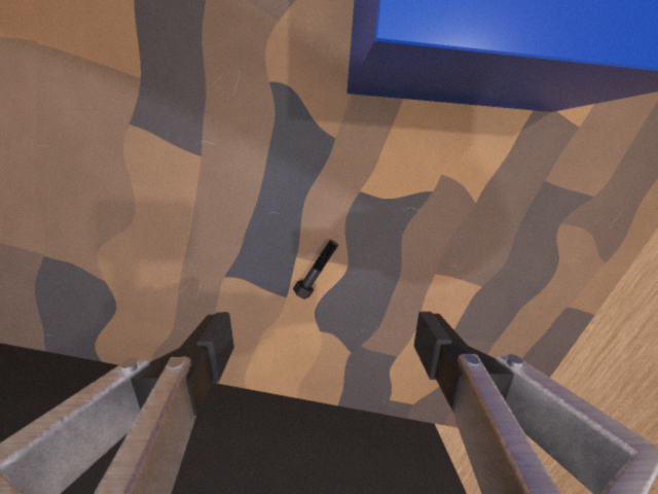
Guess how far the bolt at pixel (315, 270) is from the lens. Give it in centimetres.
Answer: 22.8cm.
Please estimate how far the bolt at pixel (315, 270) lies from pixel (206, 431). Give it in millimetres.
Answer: 299mm.
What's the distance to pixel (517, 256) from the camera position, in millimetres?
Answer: 250mm.
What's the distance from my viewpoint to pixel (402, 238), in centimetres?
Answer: 23.7cm.
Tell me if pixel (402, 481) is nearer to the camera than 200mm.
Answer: No.
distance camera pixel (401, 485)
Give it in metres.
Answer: 0.362m.
